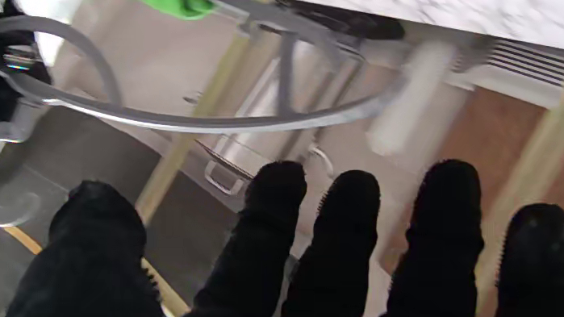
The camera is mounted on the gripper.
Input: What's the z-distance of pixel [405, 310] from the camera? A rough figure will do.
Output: 111 millimetres
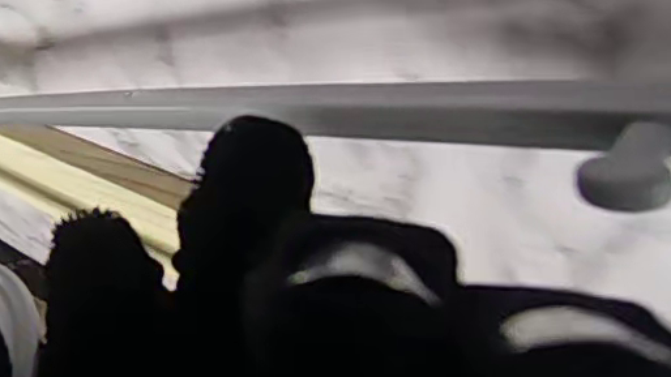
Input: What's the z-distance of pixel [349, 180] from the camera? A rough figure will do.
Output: 227 millimetres
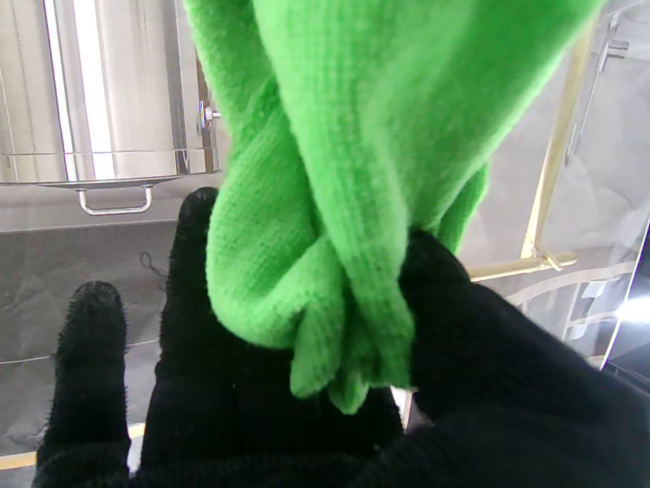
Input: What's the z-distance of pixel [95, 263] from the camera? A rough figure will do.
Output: 453 millimetres
